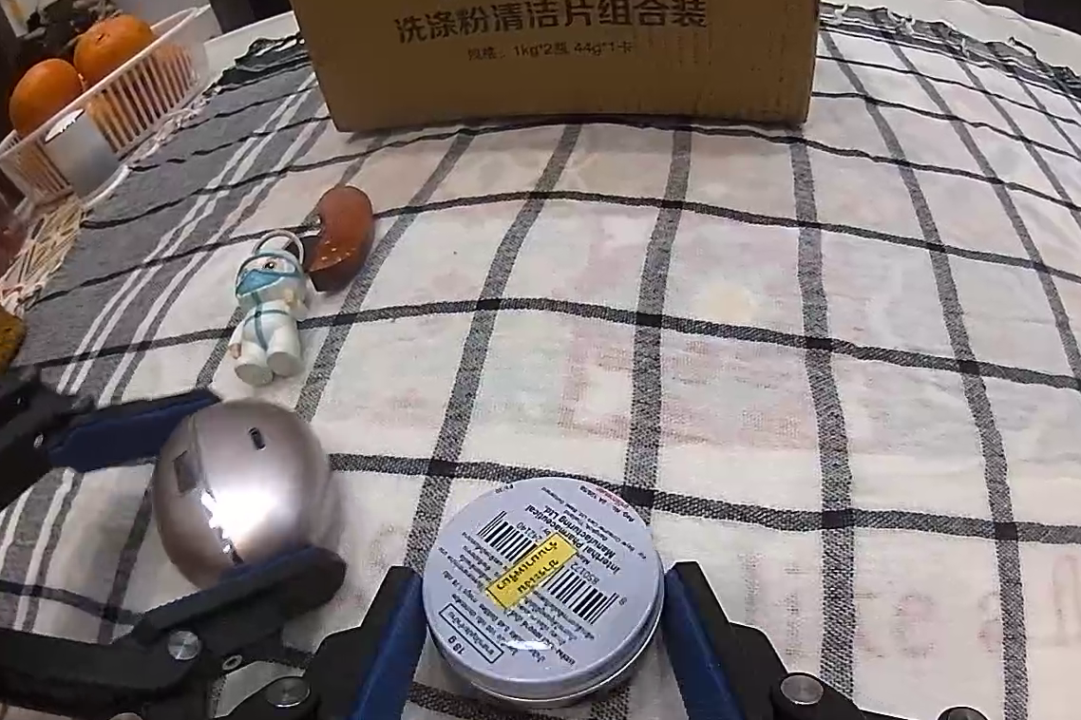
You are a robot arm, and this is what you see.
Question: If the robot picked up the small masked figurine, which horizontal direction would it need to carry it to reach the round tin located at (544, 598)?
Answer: Right

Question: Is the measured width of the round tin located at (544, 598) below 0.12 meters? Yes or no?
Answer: Yes

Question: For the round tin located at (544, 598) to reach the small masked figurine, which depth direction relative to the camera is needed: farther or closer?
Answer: Farther

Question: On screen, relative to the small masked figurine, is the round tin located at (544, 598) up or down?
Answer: Down

